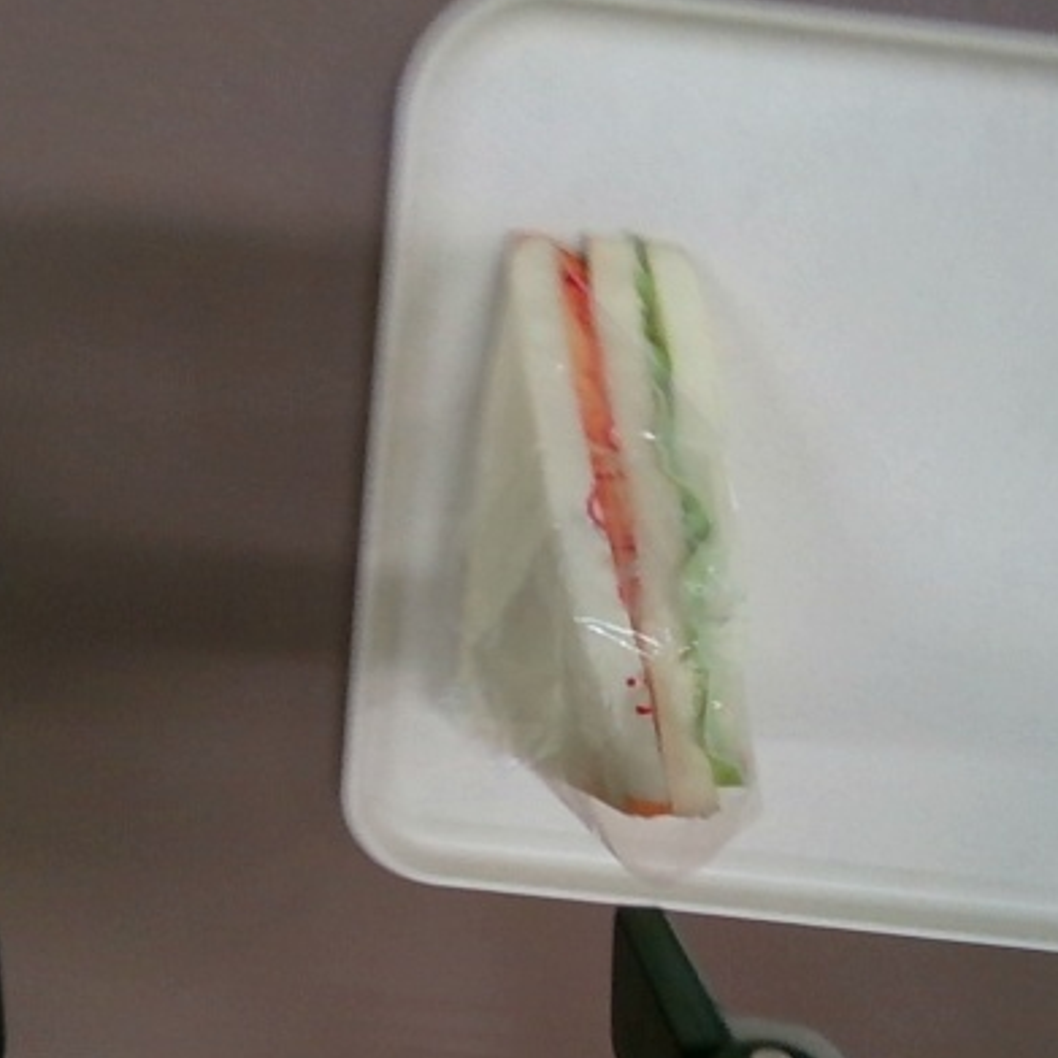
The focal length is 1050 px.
Depth of the sandwich at (596, 591) from the viewer (mm)?
246mm.
What size is the sandwich at (596, 591) along its longest edge (mm)?
146mm.
Estimate how far from the lens the tray at (999, 263) is. Answer in mm.
279mm.
